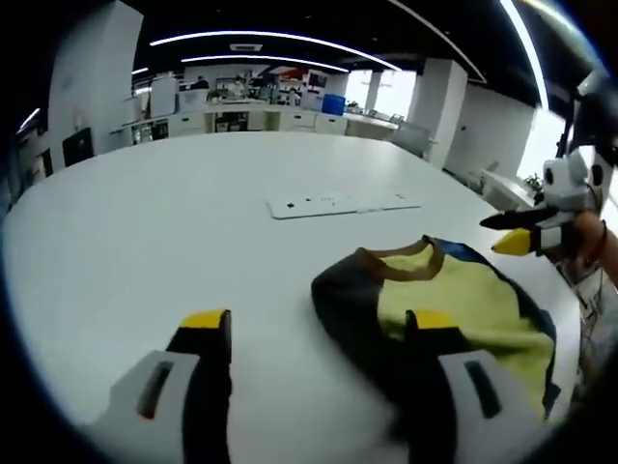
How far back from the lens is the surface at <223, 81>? ~438.6 cm.
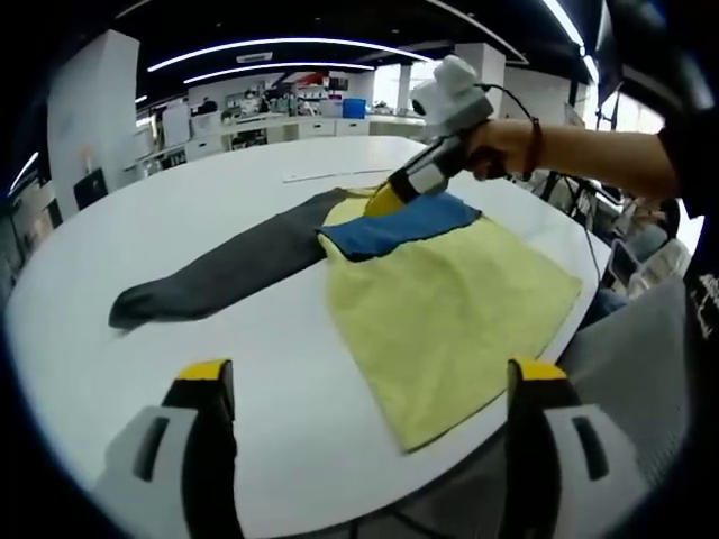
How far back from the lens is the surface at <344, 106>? ~234.8 cm.
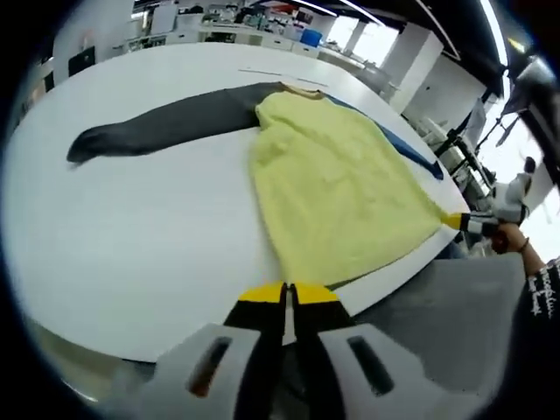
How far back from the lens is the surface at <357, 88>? ~67.9 cm.
